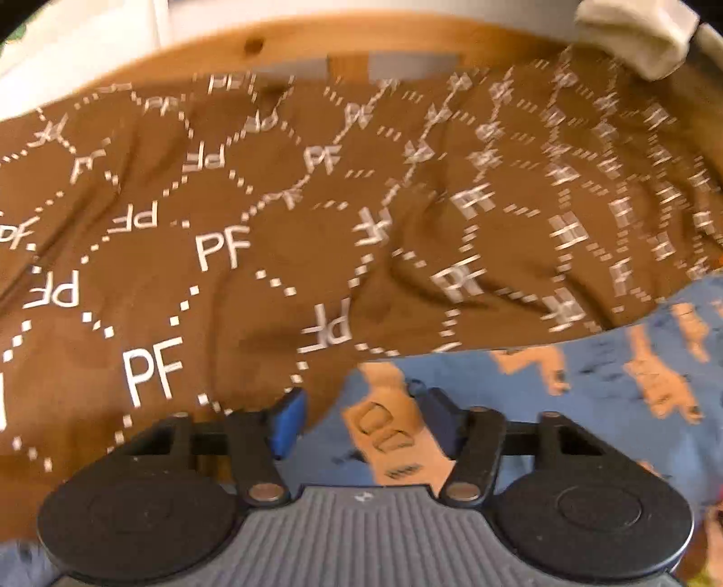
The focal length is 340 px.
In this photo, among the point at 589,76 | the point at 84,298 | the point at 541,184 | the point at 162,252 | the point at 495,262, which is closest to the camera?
the point at 84,298

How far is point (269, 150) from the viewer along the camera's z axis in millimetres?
226

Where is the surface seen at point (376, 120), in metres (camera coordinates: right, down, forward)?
(0.010, -0.179, 0.276)

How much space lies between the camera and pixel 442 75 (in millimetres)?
321

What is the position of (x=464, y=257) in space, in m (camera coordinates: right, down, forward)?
(0.063, -0.035, 0.205)

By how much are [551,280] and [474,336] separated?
0.068m

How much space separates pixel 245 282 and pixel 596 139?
38.3cm

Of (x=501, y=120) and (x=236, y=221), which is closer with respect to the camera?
(x=236, y=221)

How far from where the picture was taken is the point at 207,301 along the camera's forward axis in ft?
0.468

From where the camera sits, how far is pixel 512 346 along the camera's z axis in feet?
0.603

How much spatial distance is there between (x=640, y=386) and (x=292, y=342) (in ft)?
0.743

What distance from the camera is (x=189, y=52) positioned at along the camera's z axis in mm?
211

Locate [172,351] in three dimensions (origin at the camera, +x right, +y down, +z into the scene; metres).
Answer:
(-0.084, 0.017, 0.129)

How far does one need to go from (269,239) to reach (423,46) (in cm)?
32.3

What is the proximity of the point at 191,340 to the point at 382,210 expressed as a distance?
14.1 cm

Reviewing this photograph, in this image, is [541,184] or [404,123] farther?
[404,123]

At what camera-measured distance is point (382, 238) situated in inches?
7.82

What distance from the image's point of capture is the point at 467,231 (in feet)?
0.700

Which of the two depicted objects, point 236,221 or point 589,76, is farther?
point 589,76

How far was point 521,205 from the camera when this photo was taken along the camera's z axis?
21.8cm

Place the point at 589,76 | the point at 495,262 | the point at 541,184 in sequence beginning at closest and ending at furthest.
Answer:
the point at 495,262, the point at 541,184, the point at 589,76

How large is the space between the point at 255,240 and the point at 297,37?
9.84 inches

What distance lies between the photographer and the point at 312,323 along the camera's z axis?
0.167m
